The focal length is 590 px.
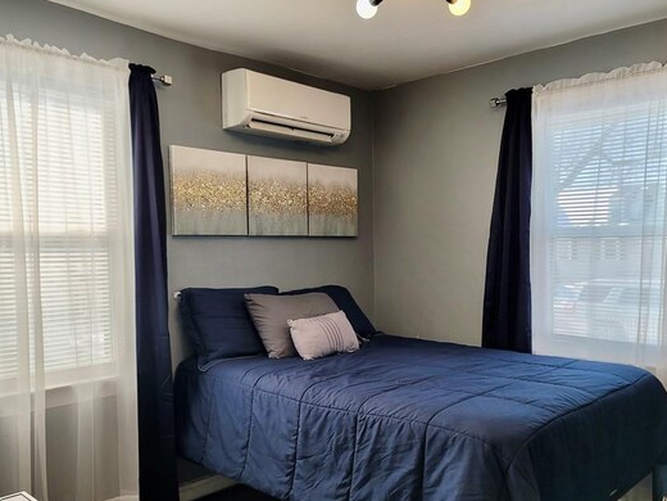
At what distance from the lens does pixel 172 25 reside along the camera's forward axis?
3031mm

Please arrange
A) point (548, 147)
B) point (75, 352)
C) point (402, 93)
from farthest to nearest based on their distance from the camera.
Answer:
point (402, 93)
point (548, 147)
point (75, 352)

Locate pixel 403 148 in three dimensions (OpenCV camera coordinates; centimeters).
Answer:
(48, -70, 410)

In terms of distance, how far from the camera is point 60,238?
267 centimetres

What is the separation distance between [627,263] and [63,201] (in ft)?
9.00

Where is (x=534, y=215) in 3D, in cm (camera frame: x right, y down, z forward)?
(113, -20, 333)

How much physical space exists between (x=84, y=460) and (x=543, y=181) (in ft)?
9.01

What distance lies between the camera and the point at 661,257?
2.88 m

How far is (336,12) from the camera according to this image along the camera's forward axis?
285cm

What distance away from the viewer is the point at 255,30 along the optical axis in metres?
3.09

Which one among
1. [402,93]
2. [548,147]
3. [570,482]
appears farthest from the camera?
[402,93]

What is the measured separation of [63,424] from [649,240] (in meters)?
2.93

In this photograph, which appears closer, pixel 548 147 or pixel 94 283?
pixel 94 283

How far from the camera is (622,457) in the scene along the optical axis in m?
2.26

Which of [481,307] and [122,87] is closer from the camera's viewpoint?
[122,87]

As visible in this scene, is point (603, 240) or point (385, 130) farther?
point (385, 130)

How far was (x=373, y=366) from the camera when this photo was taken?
279 cm

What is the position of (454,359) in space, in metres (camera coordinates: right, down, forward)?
(0.61, 0.55, 2.96)

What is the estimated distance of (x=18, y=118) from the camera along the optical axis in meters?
2.56

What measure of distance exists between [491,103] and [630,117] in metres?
0.83

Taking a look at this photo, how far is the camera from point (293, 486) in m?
2.39

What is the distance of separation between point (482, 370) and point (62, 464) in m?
1.97

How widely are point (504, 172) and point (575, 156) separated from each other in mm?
409
